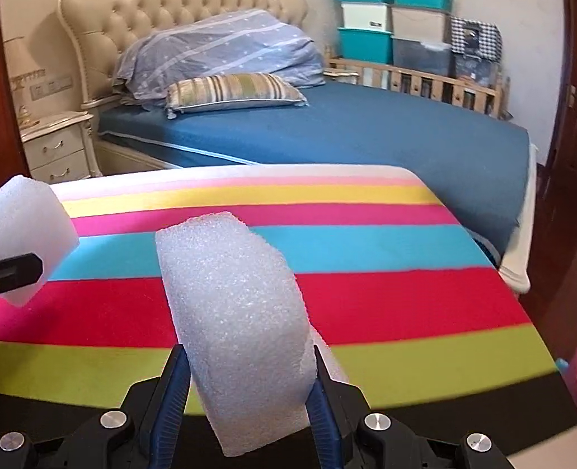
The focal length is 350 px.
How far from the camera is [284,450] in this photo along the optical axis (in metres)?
0.136

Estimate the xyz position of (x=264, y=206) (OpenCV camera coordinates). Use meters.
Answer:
(-0.022, -0.027, 0.333)

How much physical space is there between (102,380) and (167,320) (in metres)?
0.058

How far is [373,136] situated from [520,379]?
963 millimetres

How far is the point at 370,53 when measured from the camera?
2996 millimetres

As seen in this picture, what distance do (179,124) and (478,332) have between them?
1256 millimetres

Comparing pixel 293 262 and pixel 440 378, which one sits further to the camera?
pixel 293 262

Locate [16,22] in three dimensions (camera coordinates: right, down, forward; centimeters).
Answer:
(-132.9, -117.6, 110.6)

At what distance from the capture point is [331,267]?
0.838ft

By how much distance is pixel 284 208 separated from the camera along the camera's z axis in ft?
1.086

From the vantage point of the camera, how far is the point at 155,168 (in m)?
1.382

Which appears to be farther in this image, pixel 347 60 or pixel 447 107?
pixel 347 60

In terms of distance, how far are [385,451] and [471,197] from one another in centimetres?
78.4

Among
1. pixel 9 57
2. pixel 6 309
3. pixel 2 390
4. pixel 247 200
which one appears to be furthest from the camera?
pixel 9 57

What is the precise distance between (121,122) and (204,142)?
66.8 cm

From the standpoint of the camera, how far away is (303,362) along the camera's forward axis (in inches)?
3.59

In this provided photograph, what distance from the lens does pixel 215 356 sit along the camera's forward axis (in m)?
0.083

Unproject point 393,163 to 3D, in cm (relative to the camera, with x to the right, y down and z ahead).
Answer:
(26.7, -18.2, 83.3)

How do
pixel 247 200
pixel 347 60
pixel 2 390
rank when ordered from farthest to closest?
pixel 347 60 > pixel 247 200 > pixel 2 390

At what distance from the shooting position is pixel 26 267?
0.154 m

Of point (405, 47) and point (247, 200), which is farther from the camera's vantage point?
point (405, 47)

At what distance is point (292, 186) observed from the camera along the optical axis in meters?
0.372

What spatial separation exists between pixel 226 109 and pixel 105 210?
3.520 ft
